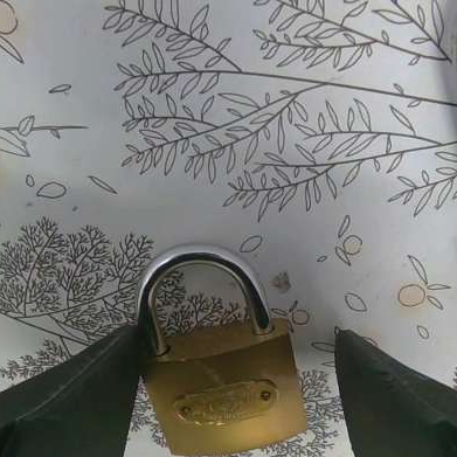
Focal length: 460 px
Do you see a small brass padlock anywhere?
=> Yes
